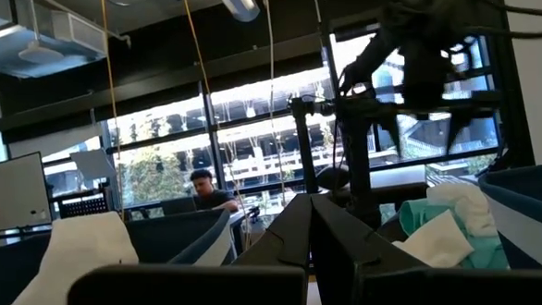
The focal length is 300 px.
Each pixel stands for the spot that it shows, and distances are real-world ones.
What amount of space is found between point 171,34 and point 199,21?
0.357 metres

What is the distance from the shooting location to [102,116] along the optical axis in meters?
3.585

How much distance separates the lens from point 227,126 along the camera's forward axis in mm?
3410

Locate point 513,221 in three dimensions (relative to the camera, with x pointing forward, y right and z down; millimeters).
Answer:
(165, 137, 39)

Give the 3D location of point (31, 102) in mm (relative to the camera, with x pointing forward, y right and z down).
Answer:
(3678, -2945, -620)

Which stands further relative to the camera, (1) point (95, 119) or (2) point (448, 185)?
(1) point (95, 119)

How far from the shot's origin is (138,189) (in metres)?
3.535

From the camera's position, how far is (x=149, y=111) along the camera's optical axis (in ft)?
11.563

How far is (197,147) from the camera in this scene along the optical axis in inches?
135.48

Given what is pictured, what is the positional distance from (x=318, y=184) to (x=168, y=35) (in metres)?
2.916

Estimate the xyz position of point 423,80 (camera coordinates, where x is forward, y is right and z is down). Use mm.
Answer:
(417, 214, -101)

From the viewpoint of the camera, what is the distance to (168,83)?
3.406 m

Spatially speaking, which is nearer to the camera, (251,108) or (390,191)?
(390,191)

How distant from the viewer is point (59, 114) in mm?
3624

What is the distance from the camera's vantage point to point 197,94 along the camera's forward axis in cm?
343.3

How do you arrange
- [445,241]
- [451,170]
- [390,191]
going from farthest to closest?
[451,170], [390,191], [445,241]

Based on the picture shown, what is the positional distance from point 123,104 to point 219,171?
142.0cm

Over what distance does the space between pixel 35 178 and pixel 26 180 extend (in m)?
0.121

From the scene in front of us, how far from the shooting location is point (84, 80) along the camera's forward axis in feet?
11.683

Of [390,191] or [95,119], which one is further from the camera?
[95,119]

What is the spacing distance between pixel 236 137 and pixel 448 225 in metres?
3.032

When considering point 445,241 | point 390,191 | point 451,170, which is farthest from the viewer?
point 451,170

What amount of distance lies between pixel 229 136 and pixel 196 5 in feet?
4.782
